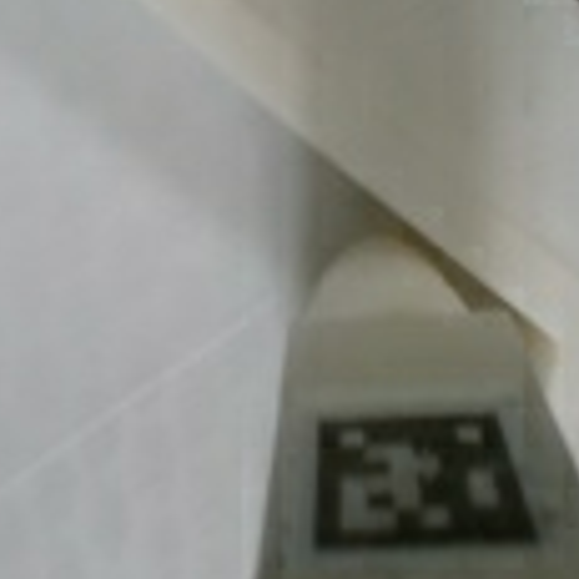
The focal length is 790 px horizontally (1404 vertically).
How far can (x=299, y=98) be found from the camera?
116mm

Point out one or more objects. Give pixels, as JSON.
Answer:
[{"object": "leg", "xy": [430, 561]}]

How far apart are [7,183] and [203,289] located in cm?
3.4

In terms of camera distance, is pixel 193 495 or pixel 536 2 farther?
pixel 193 495

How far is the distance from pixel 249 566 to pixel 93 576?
1.11 inches

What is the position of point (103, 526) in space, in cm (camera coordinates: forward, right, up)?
(14.8, -3.4, -2.4)

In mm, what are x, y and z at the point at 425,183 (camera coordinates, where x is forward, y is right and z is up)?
(116, 20, 9)

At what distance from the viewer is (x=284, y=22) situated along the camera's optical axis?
11.5 cm

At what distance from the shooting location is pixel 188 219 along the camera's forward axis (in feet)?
0.468

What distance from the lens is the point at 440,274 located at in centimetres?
12.6

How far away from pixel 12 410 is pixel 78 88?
0.112 feet

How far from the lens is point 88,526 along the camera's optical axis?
0.148 metres

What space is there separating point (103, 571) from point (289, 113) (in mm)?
64

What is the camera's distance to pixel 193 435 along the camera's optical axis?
14.6 cm

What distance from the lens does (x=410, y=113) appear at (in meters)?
0.115

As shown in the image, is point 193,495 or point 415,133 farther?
point 193,495

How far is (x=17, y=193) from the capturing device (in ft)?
0.469
